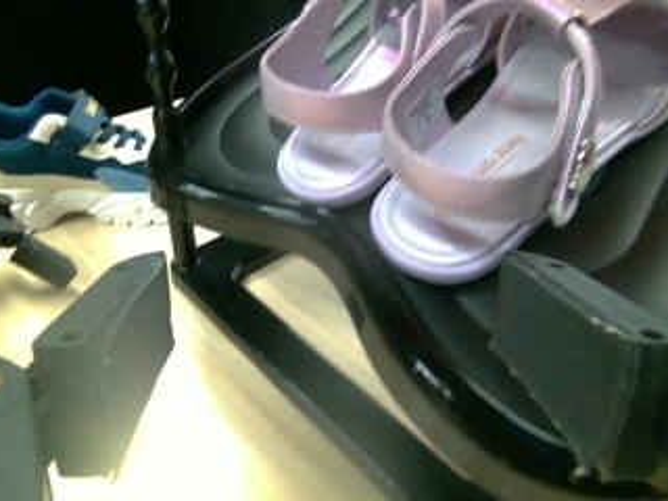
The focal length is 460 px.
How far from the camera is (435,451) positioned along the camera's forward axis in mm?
220

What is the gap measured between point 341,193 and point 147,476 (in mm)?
162

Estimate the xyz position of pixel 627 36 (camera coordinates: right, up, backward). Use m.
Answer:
(0.119, 0.088, -0.197)

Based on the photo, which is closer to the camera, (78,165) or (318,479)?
(318,479)

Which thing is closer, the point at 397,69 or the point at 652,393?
the point at 652,393

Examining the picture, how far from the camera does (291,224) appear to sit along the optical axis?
19.3 cm

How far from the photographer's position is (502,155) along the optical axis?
0.182 meters

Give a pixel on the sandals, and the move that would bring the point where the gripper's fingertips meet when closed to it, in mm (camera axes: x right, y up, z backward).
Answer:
[476,157], offset (58, 43, -73)

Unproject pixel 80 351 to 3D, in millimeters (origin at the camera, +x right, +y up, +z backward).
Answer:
(-36, -15, -62)

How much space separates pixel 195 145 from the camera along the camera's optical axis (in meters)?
0.252

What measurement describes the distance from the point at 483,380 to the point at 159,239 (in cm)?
28.0

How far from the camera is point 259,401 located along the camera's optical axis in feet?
0.804

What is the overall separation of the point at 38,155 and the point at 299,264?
20.8 cm

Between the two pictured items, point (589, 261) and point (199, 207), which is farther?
point (199, 207)

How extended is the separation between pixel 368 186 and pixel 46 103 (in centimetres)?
30.3

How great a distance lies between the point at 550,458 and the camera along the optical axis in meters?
0.124

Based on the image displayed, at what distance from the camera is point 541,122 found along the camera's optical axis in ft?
0.609

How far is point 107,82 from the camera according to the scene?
91.1cm
